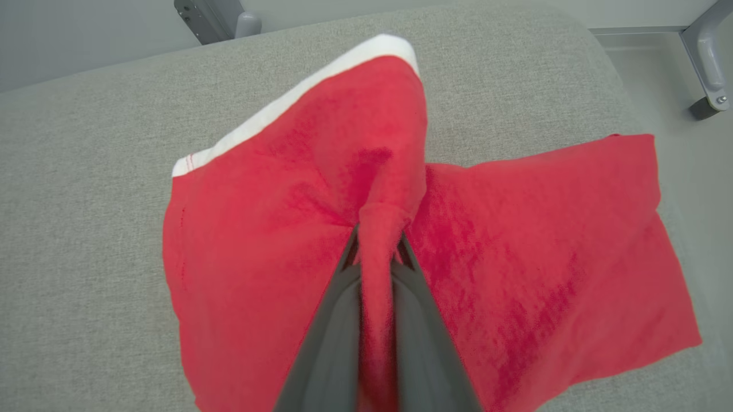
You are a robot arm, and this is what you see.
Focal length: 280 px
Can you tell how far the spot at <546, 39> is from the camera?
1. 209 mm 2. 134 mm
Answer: 1
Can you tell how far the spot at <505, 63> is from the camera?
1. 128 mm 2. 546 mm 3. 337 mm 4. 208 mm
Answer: 4
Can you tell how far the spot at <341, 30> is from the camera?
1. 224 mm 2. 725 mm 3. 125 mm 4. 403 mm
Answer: 1
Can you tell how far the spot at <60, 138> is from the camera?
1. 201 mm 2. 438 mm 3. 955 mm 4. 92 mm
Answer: 1
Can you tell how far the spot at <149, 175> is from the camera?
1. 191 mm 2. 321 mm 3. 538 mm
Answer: 1
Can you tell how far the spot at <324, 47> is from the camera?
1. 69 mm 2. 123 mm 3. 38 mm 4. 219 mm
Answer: 4
